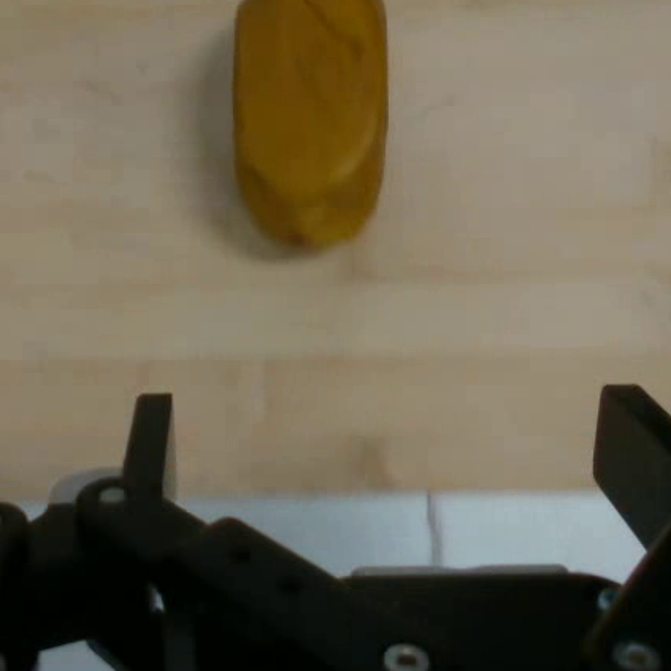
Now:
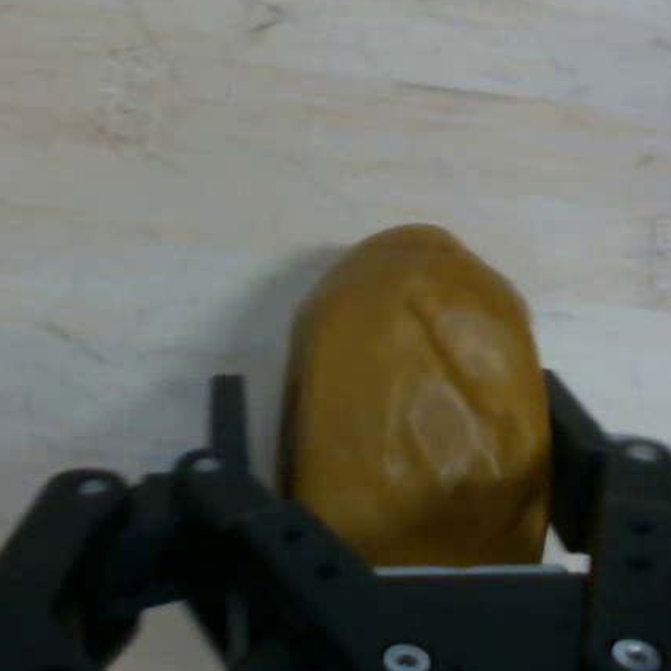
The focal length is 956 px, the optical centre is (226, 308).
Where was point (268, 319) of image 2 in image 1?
[222, 58]
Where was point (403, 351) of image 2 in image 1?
[292, 26]
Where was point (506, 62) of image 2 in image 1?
out of view
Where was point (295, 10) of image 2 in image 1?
out of view
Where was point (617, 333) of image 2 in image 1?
[450, 31]
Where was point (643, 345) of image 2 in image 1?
[467, 35]
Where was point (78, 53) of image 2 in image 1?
out of view
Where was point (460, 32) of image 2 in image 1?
out of view
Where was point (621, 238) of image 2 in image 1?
out of view
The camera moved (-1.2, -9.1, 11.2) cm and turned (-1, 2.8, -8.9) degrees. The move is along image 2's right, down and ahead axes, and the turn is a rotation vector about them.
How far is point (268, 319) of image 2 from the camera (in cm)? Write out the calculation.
Same point in image 1: (222, 58)
Lens distortion: small
Corrected for the turn = (222, 58) rotated by (1, -2.8, 8.9) degrees = (216, 39)
Disparity in y = 39 - 319 = -280 px
Pixels from centre = 39 - 308 = -269 px
Depth = (focal length * move down - pixels from centre * move ahead) / disparity = (956 * (-9.1) - (-269) * 11.2) / (-280) = (-8699.6 - (-3012.8)) / (-280) = -5686.8 / (-280) = 20.3 cm
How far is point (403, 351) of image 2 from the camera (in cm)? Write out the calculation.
Same point in image 1: (292, 26)
Lens distortion: small
Corrected for the turn = (292, 26) rotated by (1, -2.8, 8.9) degrees = (290, 19)
Disparity in y = 19 - 351 = -332 px
Pixels from centre = 19 - 308 = -289 px
Depth = (focal length * move down - pixels from centre * move ahead) / disparity = (956 * (-9.1) - (-289) * 11.2) / (-332) = (-8699.6 - (-3236.8)) / (-332) = -5462.8 / (-332) = 16.5 cm
